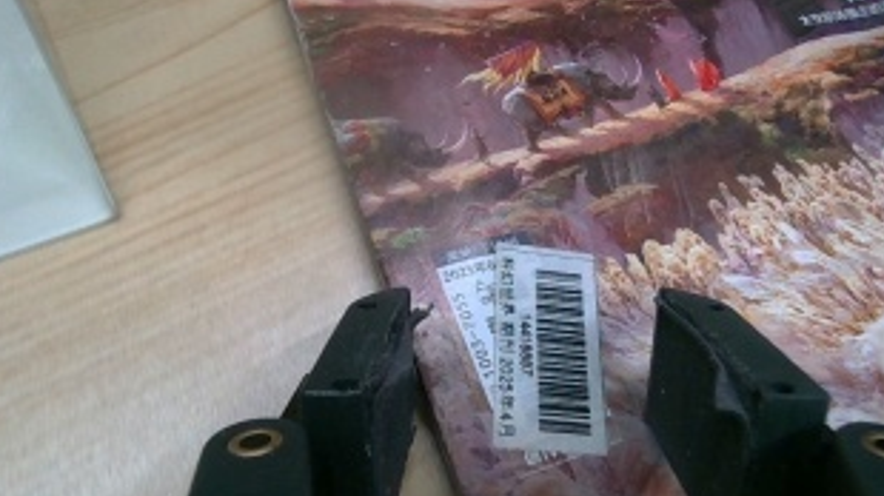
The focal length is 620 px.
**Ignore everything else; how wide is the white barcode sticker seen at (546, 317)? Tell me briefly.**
Roughly 1.6 cm.

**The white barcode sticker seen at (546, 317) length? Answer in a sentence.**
My estimate is 3.3 cm.

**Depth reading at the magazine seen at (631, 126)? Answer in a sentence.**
It's roughly 13.0 cm from the lens.

